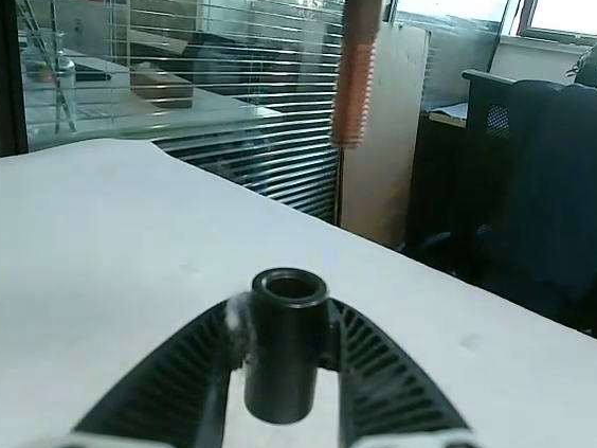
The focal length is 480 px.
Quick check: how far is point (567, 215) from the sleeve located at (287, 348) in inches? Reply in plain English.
A string stretched from point (567, 215) to the sleeve located at (287, 348) would measure 18.1 inches.

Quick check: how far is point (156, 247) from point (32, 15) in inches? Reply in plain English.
A string stretched from point (156, 247) to point (32, 15) would measure 17.6 inches.

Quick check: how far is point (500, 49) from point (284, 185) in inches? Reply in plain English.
A string stretched from point (500, 49) to point (284, 185) would measure 68.7 inches.

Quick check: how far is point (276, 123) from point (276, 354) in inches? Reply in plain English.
A string stretched from point (276, 123) to point (276, 354) would measure 46.2 inches.

